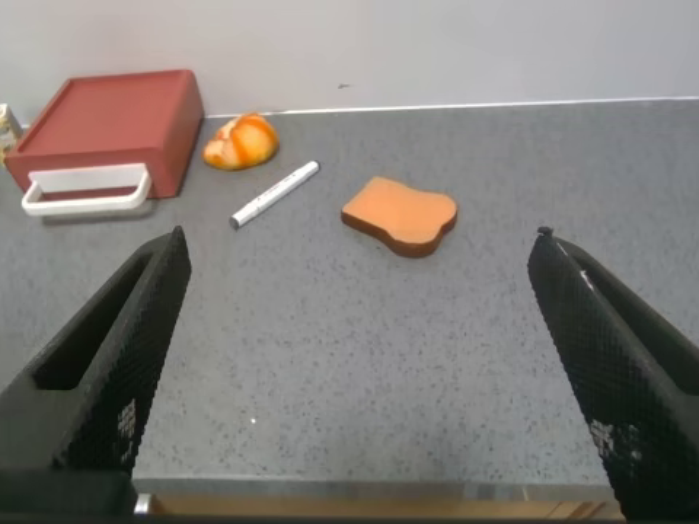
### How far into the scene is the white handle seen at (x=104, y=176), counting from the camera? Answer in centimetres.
The depth of the white handle seen at (x=104, y=176) is 59 centimetres.

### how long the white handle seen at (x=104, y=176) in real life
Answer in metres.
The physical length of the white handle seen at (x=104, y=176) comes to roughly 0.16 metres.

